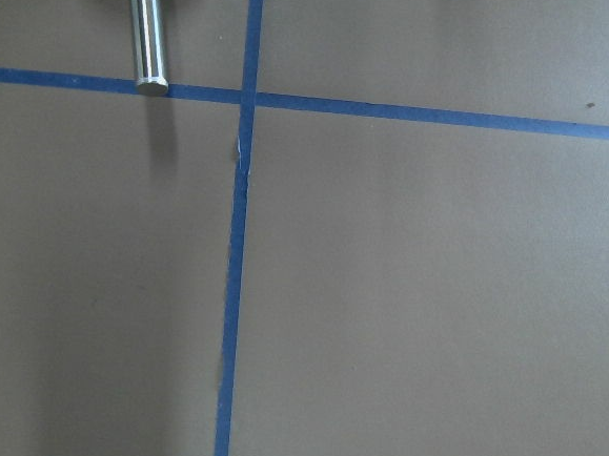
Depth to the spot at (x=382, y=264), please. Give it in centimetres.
approx. 34.7 cm
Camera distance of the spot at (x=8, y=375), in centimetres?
approx. 32.0 cm
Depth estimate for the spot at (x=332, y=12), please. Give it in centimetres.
approx. 35.4 cm
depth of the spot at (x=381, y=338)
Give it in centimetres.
approx. 34.4 cm
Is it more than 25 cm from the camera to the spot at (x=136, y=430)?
yes
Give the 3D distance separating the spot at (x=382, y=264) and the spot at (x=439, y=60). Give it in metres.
approx. 0.157 m
